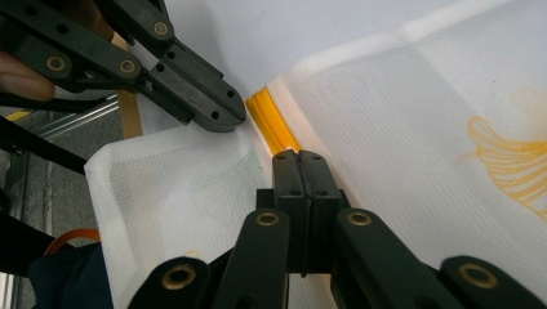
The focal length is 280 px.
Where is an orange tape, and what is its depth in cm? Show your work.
Pixel: (271, 121)
Endpoints: (260, 130), (283, 117)
Apparent size = sqrt((283 - 260)^2 + (130 - 117)^2) = 26 px
Actual size: about 1.2 cm
Depth = focal length * actual size / apparent size = 280 * 1.2 / 26 = 12.9 cm
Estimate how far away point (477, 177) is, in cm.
9.7
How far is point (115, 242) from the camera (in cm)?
12.0
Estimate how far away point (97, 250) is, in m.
0.207
